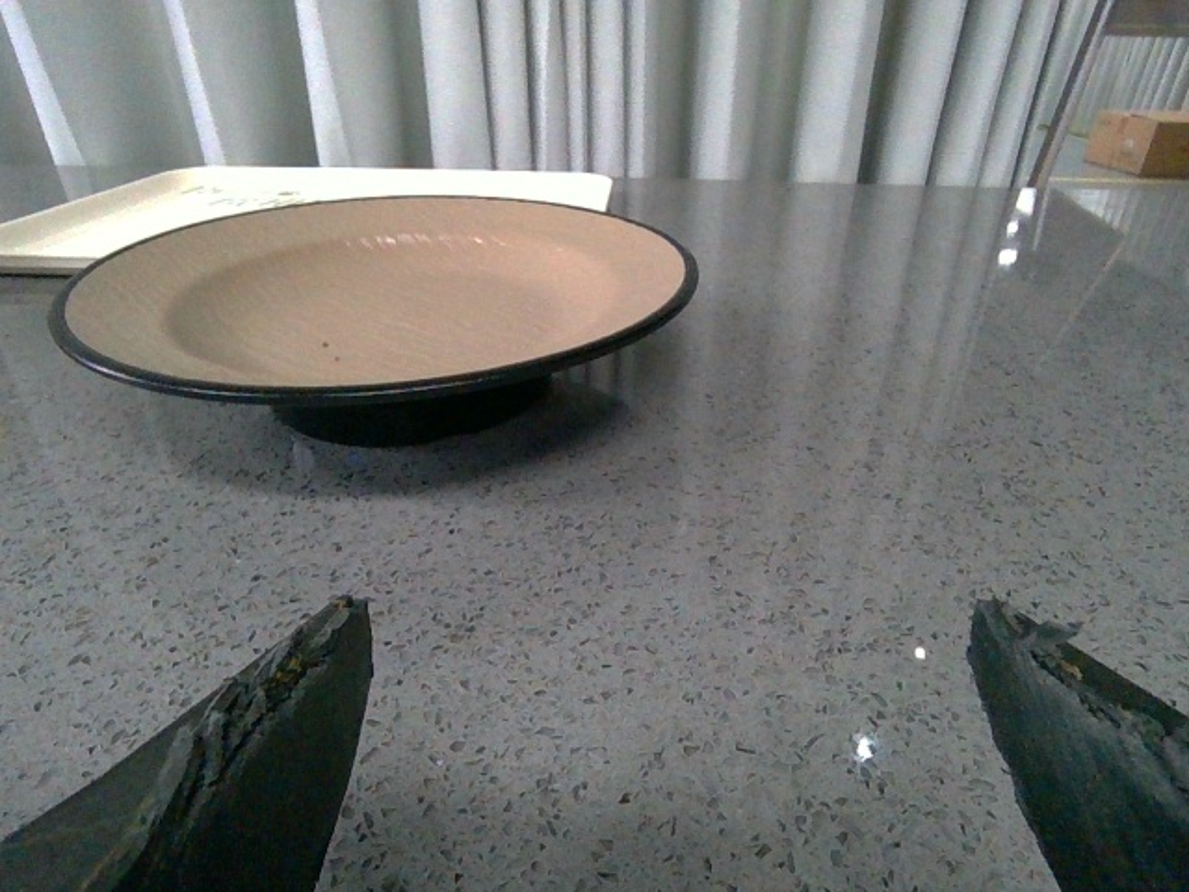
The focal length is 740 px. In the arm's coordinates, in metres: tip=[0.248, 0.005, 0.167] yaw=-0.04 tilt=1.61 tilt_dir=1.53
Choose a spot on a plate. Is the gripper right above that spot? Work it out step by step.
Plate: at (324, 305)
Spot straight below the gripper: (650, 885)
Error right in the image ≈ -0.126 m
Error up in the image ≈ 0.234 m
Image right, in the arm's axes = (cos(yaw), sin(yaw)) = (cos(-0.04), sin(-0.04)) = (0.999, -0.040)
Image up, in the arm's axes = (-sin(yaw), cos(yaw)) = (0.040, 0.999)
Move = error right × image right + error up × image up = -0.126 × (0.999, -0.040) + 0.234 × (0.040, 0.999) = (-0.117, 0.239) m
Goal = tip + move = (0.248, 0.005) + (-0.117, 0.239) = (0.131, 0.244) m
Length of the move = √((-0.117)² + 0.239²) = 0.266 m
Lined up (within 0.02 m)? 0.266 ≥ 0.02, so no
